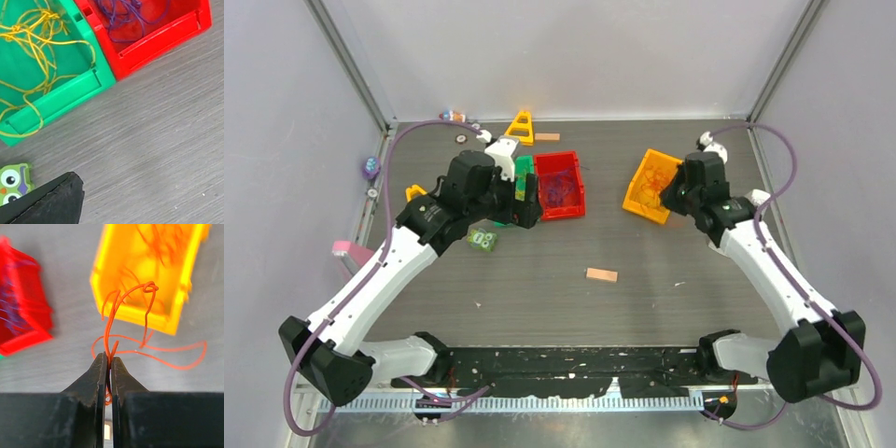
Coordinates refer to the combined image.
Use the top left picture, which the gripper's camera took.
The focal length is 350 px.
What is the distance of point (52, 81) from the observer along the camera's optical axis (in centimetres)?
39.2

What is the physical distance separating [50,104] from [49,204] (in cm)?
24.0

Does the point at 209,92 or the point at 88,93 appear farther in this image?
the point at 209,92

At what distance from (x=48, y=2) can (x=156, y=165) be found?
19.7cm

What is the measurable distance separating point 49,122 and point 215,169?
18.5cm

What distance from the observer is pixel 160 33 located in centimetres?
35.8

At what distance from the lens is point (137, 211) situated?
0.378 metres

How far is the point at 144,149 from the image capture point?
1.271 feet

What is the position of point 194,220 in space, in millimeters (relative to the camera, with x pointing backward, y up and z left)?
(-376, -121, -91)

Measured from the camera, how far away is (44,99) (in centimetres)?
35.0

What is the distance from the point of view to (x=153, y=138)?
15.32 inches

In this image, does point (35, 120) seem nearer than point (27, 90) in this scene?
Yes

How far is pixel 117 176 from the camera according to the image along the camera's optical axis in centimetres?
38.3

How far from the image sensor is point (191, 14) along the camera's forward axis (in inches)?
14.31

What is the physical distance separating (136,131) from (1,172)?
0.458 ft

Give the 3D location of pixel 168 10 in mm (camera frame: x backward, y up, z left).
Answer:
(-408, 116, -65)

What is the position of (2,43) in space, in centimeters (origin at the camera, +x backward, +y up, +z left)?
(-40.1, 6.9, 10.9)

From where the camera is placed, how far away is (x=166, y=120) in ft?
1.287

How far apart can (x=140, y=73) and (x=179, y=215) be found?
16.4 cm

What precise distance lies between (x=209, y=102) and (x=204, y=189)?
100 millimetres
